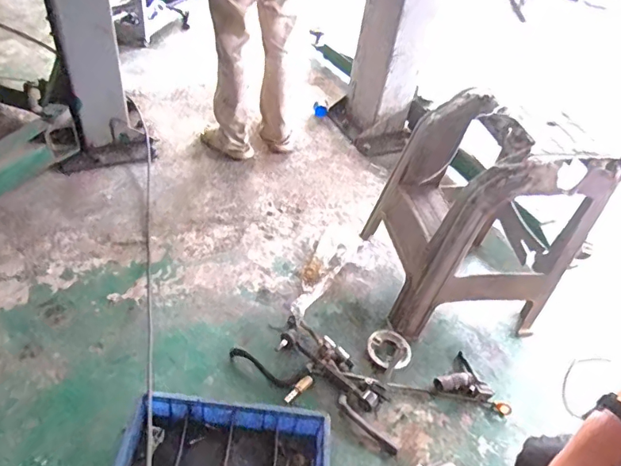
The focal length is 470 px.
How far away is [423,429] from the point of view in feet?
3.779

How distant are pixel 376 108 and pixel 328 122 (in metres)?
0.276

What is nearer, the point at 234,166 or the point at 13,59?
the point at 234,166

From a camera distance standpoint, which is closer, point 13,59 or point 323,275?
point 323,275

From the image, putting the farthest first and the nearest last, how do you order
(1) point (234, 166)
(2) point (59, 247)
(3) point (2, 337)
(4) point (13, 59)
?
(4) point (13, 59) → (1) point (234, 166) → (2) point (59, 247) → (3) point (2, 337)

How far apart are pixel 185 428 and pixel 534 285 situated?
0.967 m

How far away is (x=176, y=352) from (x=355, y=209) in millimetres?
832

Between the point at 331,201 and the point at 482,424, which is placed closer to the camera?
the point at 482,424

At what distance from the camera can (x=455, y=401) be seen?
1220mm

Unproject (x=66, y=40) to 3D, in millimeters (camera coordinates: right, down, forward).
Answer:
(-788, -621, 1476)

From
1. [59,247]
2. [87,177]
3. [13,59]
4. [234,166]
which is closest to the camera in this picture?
[59,247]

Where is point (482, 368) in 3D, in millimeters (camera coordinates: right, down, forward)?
(475, 376, 1314)

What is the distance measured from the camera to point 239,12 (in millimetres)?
1541

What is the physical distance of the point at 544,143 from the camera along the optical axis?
42.86 inches

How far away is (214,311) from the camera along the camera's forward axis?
4.306 feet

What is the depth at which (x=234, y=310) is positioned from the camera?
4.309ft

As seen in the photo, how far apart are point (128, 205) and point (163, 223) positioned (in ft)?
0.467

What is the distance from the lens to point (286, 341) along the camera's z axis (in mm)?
1251

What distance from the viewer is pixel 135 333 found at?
47.98 inches

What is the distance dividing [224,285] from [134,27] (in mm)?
1535

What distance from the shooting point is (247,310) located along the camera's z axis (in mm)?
1308

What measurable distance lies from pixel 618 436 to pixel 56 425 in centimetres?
107.6

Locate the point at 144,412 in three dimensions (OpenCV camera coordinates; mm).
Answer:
(-356, 384, 987)
